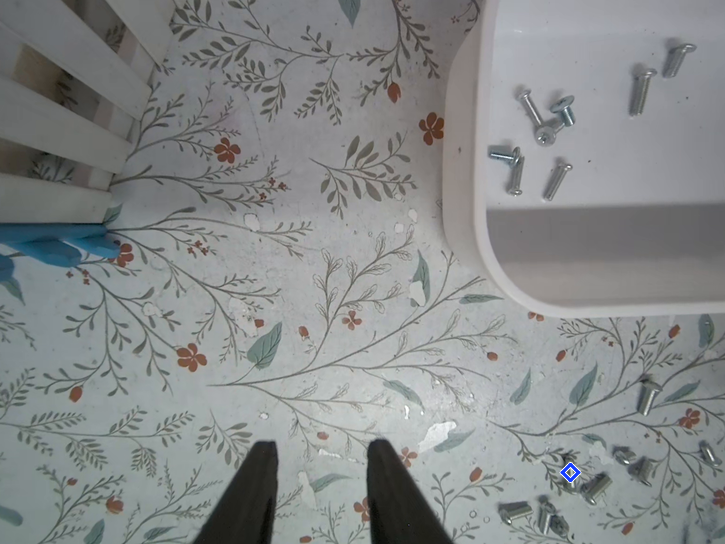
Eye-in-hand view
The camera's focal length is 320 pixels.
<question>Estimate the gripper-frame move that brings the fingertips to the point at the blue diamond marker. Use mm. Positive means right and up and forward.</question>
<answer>(175, -133, 83)</answer>
